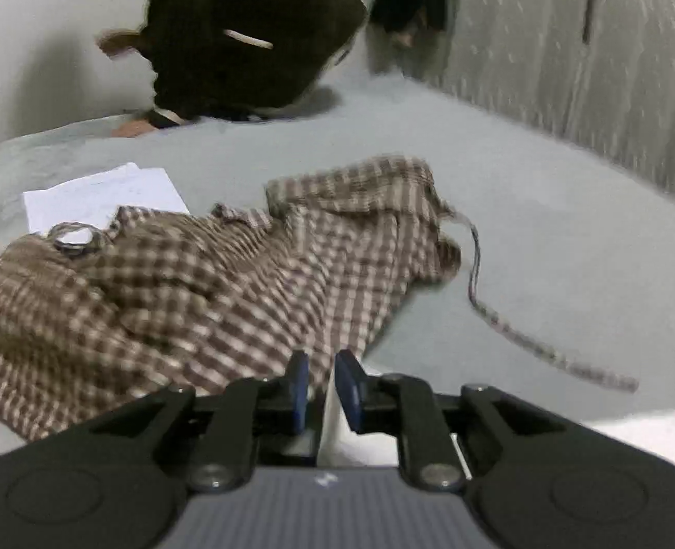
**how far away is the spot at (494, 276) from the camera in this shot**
0.407 m

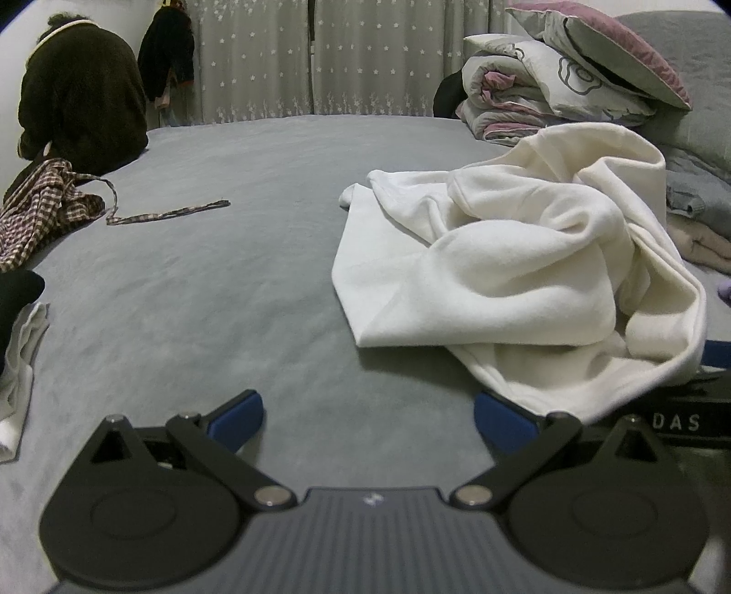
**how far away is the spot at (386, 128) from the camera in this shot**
0.860 m

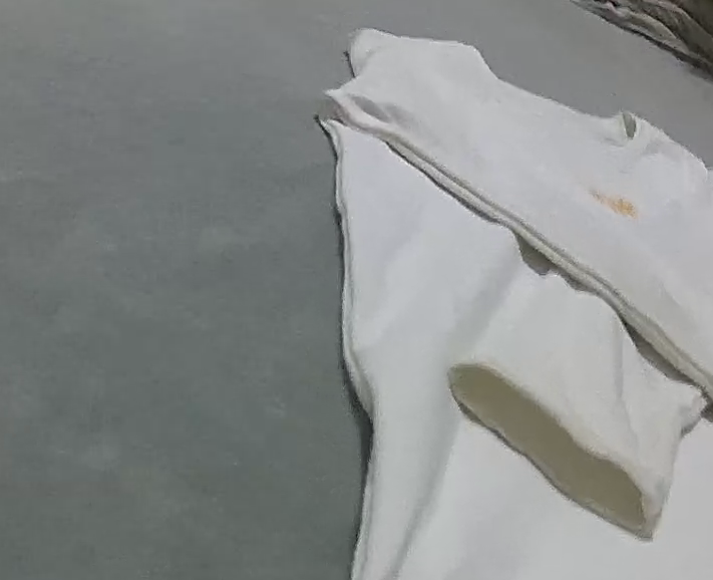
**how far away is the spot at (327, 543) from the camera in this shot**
0.190 m

